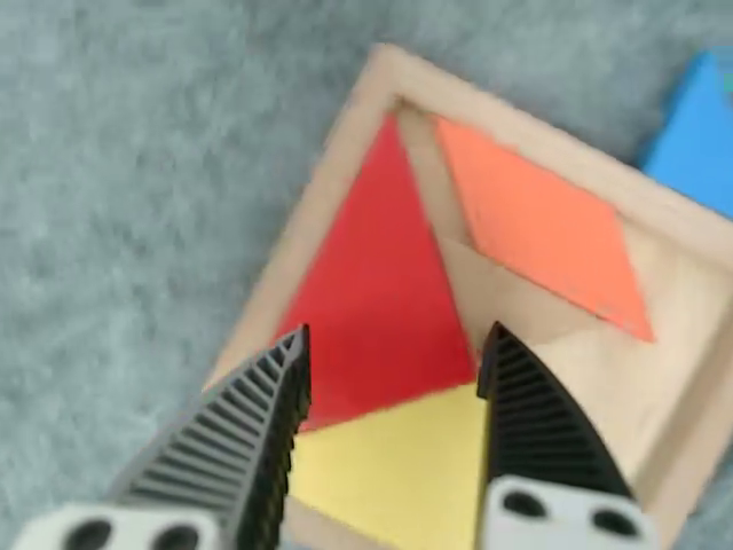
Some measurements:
Q: What's the depth of the point at column 218, row 250 in this frame?
(A) 336 millimetres
(B) 123 millimetres
(C) 203 millimetres
A: B
Q: How far is the red triangle @ column 372, row 298 from where the picture was taken?
(A) 119 millimetres
(B) 61 millimetres
(C) 232 millimetres
A: A
Q: Determine the distance from the orange parallelogram @ column 538, row 229 to the red triangle @ column 372, row 298.
(A) 22 millimetres
(B) 12 millimetres
(C) 40 millimetres
(D) 6 millimetres
A: C
Q: Find the distance between the orange parallelogram @ column 538, row 229 and the camera.
(A) 172 millimetres
(B) 117 millimetres
(C) 80 millimetres
(D) 54 millimetres
A: B
Q: Is the yellow triangle @ column 389, row 470 more than 200 millimetres from where the picture was taken?
(A) Yes
(B) No
A: B
